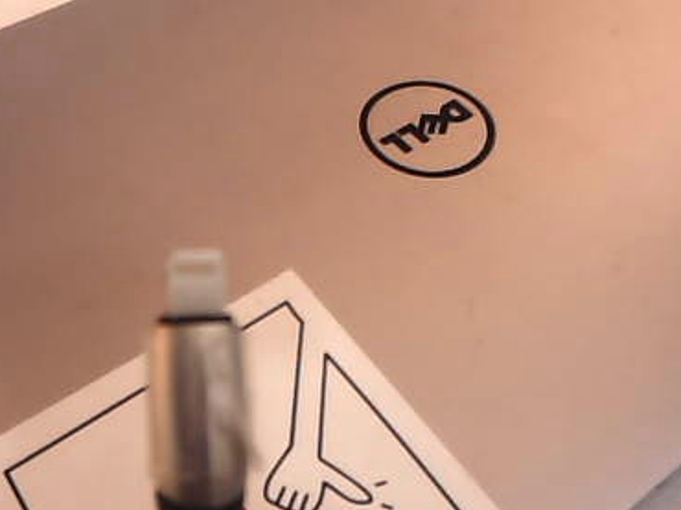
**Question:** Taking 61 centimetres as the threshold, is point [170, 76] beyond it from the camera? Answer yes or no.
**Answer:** No

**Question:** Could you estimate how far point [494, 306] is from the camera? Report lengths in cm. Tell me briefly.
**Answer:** 21.4 centimetres from the camera.

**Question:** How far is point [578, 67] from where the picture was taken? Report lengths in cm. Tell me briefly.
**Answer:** The camera is 27.1 centimetres from point [578, 67].

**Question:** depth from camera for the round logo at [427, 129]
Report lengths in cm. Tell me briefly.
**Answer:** It's 25.2 centimetres away.

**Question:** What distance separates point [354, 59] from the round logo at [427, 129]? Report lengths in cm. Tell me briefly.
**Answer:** Around 3.7 centimetres.

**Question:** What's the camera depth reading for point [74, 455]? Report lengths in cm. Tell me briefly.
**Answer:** It's about 18.4 centimetres away.

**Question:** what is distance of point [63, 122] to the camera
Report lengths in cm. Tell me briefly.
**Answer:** Looks like 24.6 centimetres.

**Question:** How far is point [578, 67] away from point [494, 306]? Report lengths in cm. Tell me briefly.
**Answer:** approx 9.9 centimetres

